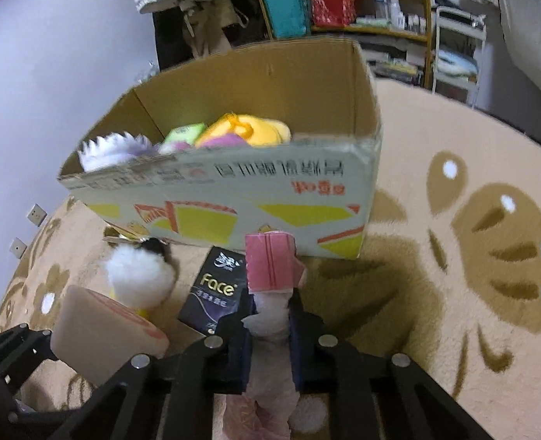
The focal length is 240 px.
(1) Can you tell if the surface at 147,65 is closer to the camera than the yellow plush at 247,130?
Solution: no
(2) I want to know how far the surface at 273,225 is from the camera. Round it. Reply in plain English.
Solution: 15 cm or so.
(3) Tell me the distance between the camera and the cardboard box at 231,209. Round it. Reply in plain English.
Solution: 14 cm or so.
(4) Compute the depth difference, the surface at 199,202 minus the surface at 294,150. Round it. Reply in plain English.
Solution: Roughly 5 cm farther from the camera.
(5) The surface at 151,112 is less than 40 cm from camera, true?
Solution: yes
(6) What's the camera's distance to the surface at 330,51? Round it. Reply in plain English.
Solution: 16 cm from the camera.
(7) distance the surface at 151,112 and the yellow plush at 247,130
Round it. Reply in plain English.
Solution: Somewhere around 14 cm.
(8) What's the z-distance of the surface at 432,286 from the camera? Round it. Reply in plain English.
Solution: It's 14 cm away.
